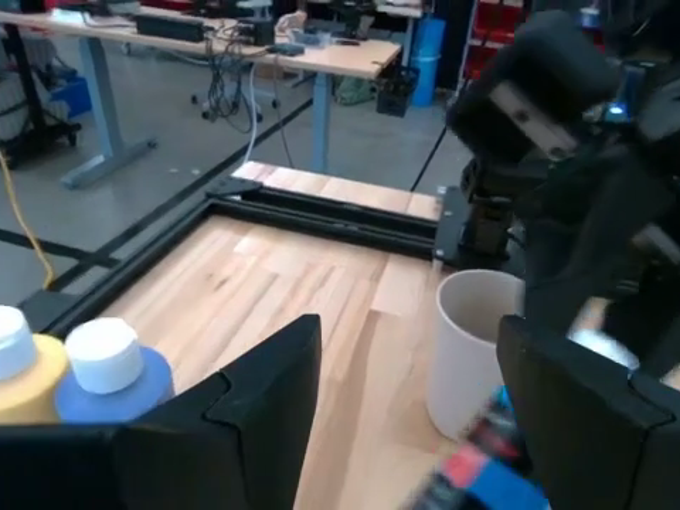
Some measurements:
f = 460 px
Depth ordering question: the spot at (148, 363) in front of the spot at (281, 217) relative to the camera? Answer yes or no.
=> yes
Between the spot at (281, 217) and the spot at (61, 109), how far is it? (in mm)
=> about 2775 mm
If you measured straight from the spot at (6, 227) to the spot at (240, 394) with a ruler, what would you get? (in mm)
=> about 2432 mm
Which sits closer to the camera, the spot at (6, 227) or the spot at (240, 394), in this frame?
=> the spot at (240, 394)
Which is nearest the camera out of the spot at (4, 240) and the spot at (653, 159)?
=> the spot at (653, 159)
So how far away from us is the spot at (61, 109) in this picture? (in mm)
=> about 2774 mm
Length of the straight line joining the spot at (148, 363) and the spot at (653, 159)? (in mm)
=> about 236 mm
